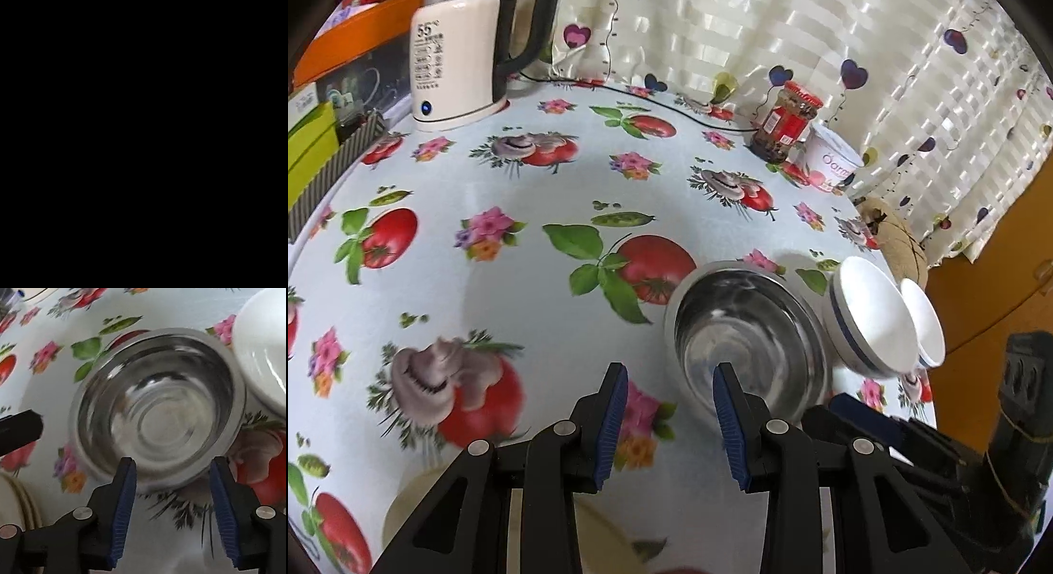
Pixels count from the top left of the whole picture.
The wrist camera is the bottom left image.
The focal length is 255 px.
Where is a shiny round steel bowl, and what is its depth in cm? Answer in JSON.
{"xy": [159, 402], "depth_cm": 20.2}
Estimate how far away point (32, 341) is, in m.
0.358
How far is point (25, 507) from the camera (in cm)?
17.3
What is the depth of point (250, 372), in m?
0.117
